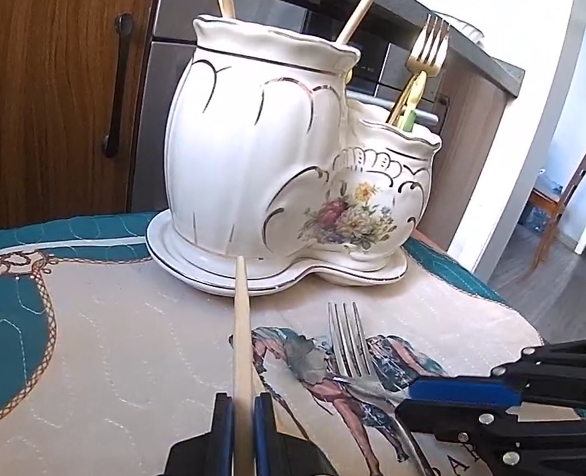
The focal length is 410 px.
- Farther one, the wooden chopstick located at (242, 325) or the white ceramic holder located at (285, 164)?
- the white ceramic holder
- i need the depth for the point at (198, 273)
(in mm)
- 214 millimeters
- Is it more than 70 millimeters from the camera to the point at (387, 454)? (yes/no)
- yes
